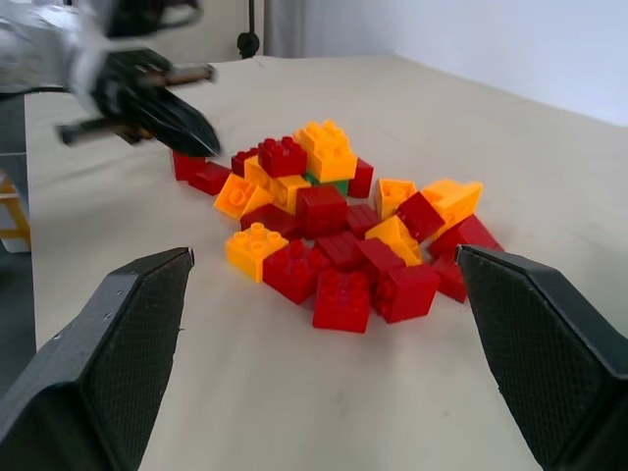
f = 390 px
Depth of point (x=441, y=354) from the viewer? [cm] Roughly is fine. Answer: 21 cm
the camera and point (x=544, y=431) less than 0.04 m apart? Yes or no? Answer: no
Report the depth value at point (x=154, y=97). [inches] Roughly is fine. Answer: 10 in
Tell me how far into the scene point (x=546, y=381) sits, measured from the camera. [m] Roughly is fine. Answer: 0.07 m
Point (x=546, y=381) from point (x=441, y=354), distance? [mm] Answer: 155 mm
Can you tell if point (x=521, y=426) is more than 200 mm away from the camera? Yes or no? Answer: no
